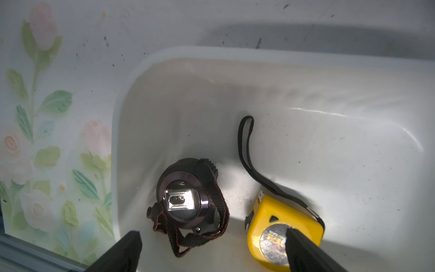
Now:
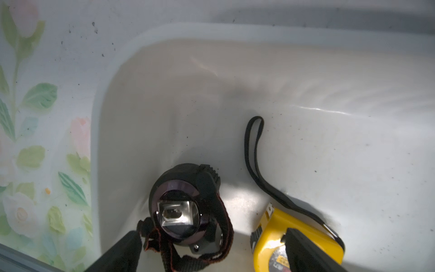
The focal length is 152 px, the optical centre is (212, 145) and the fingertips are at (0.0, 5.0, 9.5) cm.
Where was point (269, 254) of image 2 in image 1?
[260, 233]
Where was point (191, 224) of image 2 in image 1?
[193, 209]
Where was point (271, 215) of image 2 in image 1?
[261, 200]
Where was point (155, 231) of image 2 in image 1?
[162, 216]
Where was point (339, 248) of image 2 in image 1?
[319, 227]
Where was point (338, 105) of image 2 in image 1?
[316, 105]
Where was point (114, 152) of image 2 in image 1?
[129, 148]
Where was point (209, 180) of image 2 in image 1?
[208, 171]
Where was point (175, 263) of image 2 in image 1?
[180, 241]
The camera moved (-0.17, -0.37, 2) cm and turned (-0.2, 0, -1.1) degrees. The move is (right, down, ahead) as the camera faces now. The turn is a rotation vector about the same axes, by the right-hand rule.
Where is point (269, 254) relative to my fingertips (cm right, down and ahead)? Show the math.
In image 1: (260, 233)
Lens distortion: small
With the camera's turn undone = (260, 233) rotated by (0.2, 0, 1.1) degrees = (258, 233)
Parallax in y = 233 - 254 = -21 px
Pixels from centre = 233 - 145 = 88 px
Depth = (focal length * move down - pixels from centre * move ahead) / parallax = (152 * (-0.37) - 88 * 2) / (-21) = (-56.24 - 176) / (-21) = -232.24 / (-21) = 11.1 cm
Right of the camera ~ 4.1 cm
Down from the camera ~ 7.5 cm
From the fingertips = (right, down, depth) - fingertips = (4.1, 7.5, 11.1) - (0.0, 5.0, 9.5) = (4.1, 2.5, 1.6) cm
Between the fingers? no
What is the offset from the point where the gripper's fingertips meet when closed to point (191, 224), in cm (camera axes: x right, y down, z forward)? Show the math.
In image 1: (193, 209)
Lens distortion: small
With the camera's turn undone = (193, 209) rotated by (0.2, 0, 1.1) degrees = (192, 208)
Parallax in y = 208 - 224 = -16 px
Pixels from centre = 208 - 145 = 63 px
Depth = (focal length * move down - pixels from centre * move ahead) / parallax = (152 * (-0.37) - 63 * 2) / (-16) = (-56.24 - 126) / (-16) = -182.24 / (-16) = 11.4 cm
Right of the camera ~ -1.5 cm
Down from the camera ~ 5.5 cm
From the fingertips = (right, down, depth) - fingertips = (-1.5, 5.5, 11.4) - (0.0, 5.0, 9.5) = (-1.5, 0.5, 1.9) cm
Between the fingers? maybe
